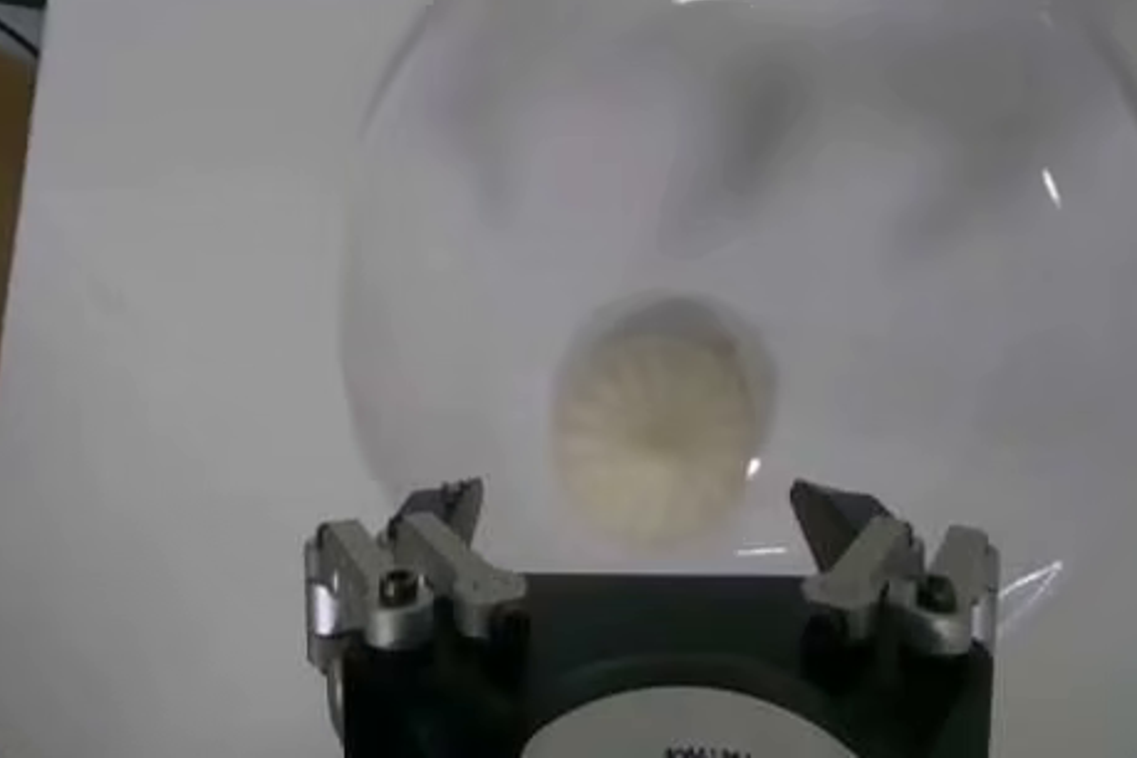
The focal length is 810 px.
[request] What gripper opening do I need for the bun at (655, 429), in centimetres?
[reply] 8.3 cm
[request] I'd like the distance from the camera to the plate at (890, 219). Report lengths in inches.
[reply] 12.6 in
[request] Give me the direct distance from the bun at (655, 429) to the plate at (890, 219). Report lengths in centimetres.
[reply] 12.5 cm
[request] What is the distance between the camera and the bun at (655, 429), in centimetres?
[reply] 32.2 cm
